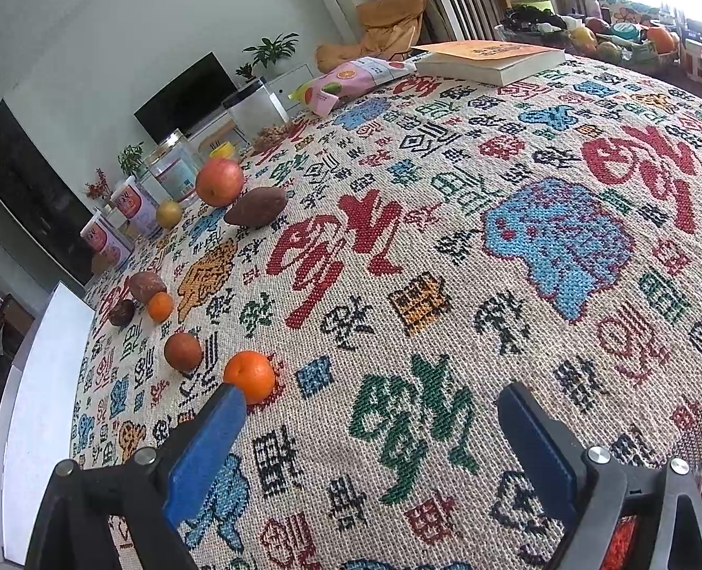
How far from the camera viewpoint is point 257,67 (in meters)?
2.332

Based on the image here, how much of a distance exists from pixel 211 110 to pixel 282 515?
3115 mm

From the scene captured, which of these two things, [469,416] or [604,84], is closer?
[469,416]

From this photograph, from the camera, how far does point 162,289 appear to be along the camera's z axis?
336 mm

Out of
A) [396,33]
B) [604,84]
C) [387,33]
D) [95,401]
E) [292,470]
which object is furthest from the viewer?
[387,33]

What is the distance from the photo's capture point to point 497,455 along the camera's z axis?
0.384 ft

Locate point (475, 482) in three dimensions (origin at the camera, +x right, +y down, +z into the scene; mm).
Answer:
(52, 84, 114)

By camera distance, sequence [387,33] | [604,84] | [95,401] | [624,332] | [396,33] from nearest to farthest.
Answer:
[624,332] < [604,84] < [95,401] < [396,33] < [387,33]

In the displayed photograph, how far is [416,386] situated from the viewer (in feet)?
0.513

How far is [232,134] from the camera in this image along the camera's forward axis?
2.428 m

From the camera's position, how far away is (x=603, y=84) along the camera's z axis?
249mm

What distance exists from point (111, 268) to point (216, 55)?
2.569 m

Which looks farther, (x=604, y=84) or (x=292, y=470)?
(x=604, y=84)

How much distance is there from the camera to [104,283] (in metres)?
0.590

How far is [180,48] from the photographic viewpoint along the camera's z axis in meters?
2.025

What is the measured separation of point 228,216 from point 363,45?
2237 millimetres

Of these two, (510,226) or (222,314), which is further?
(222,314)

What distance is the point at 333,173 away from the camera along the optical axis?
347 millimetres

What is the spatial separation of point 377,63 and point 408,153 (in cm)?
32.5

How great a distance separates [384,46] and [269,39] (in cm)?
141.6

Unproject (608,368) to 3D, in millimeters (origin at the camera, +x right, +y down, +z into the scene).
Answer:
(118, 38, 113)

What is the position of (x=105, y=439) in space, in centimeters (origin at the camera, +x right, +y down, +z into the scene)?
(-26.9, 16.2, 25.1)

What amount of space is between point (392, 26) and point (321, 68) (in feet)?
2.105
